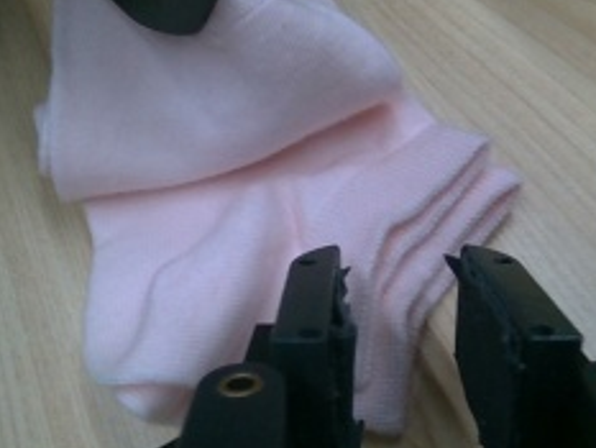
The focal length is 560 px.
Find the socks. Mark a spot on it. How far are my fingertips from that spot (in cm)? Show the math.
Where the fingertips would meet: pixel (396, 285), depth ≈ 11.2 cm
Socks: pixel (221, 111), depth ≈ 11.8 cm
Ahead = object depth - fingertip depth = 11.8 - 11.2 = 0.6 cm
Right of the fingertips ≈ -3.7 cm
Down from the fingertips ≈ -3.7 cm
Distance = √(ahead² + right² + down²) = √(0.6² + (-3.7)² + (-3.7)²) = 5.3 cm
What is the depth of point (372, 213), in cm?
10.8
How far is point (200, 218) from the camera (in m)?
0.116
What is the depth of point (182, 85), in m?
0.115
